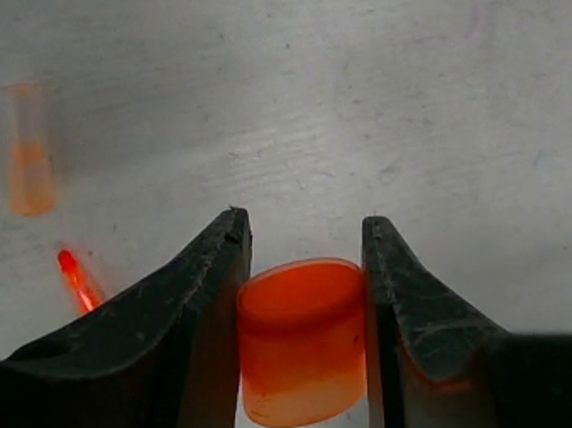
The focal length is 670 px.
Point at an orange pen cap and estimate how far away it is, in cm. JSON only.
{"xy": [305, 339], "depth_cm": 13.2}
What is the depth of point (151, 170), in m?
0.216
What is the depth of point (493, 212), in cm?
25.5
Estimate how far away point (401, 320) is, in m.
0.086
